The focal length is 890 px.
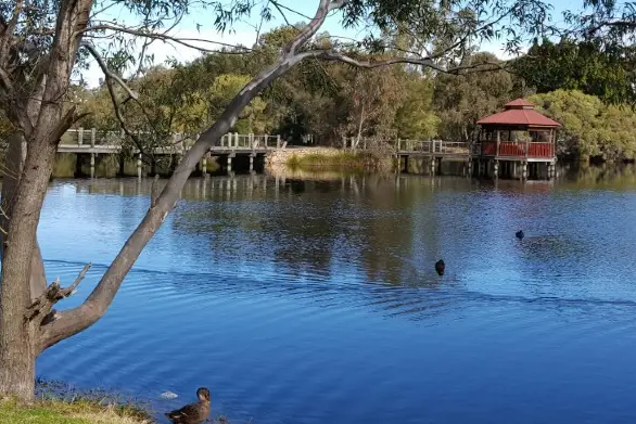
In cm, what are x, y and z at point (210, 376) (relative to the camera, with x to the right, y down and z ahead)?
(-130, 199, 1089)

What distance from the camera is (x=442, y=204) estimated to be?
105ft

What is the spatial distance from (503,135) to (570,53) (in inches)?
1675

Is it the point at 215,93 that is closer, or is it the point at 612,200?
the point at 612,200

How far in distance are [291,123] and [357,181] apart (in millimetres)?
17252

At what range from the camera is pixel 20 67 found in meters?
8.00

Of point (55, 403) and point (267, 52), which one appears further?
point (267, 52)

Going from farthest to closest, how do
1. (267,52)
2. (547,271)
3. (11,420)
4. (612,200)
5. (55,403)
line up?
(612,200)
(547,271)
(267,52)
(55,403)
(11,420)

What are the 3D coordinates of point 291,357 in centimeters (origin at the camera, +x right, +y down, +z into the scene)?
(-35, 191, 1180)

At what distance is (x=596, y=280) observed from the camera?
685 inches

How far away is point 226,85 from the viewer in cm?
4771

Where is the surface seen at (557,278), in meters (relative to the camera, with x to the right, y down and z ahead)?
(4.76, 1.31, 17.67)

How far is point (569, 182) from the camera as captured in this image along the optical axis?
44519 millimetres

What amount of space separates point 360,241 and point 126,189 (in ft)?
50.2

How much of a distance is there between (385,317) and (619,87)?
18.8 ft

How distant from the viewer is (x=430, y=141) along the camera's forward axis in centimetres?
5512

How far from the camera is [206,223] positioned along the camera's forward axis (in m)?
24.8

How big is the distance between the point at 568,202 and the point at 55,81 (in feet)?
94.1

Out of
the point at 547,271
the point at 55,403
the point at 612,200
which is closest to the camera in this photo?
the point at 55,403

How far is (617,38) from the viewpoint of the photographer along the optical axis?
10.2 m

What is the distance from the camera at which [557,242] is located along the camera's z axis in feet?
74.5

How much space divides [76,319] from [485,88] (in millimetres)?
53837

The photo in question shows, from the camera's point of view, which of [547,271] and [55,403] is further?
[547,271]
